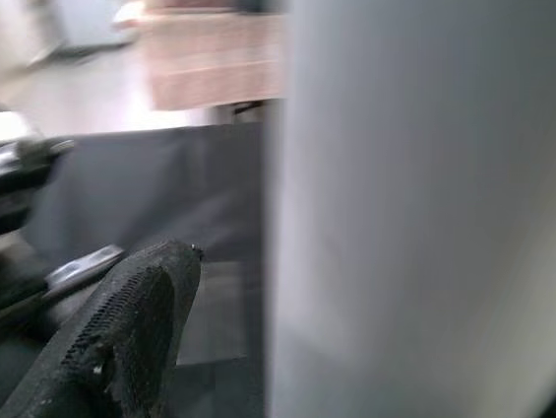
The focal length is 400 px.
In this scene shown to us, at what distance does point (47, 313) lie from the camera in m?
0.180

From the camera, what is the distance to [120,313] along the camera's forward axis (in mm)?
67

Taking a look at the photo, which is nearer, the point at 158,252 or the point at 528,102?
the point at 528,102

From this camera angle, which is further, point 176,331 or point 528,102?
point 176,331

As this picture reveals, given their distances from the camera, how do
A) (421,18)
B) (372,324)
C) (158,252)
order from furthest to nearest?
1. (158,252)
2. (372,324)
3. (421,18)

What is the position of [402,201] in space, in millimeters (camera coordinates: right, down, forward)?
(16, -1, 51)

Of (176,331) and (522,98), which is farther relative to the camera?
(176,331)

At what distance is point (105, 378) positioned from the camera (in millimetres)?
62

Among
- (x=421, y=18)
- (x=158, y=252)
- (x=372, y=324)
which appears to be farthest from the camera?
(x=158, y=252)

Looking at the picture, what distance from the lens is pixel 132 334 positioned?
0.219 ft

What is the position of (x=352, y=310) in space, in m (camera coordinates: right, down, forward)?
(0.012, 0.016, 0.061)

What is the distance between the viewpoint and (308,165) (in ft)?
0.172

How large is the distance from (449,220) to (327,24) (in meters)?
0.029

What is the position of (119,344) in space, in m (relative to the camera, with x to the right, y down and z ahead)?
(-0.026, 0.022, 0.064)

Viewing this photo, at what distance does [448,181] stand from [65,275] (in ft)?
0.626

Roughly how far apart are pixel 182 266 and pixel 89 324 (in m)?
0.025

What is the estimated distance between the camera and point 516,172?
0.154ft

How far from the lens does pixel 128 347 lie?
6.6 cm

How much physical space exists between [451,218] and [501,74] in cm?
1.8

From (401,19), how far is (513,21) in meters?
0.011

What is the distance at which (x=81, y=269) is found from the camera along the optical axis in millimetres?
196

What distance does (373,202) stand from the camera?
51 millimetres
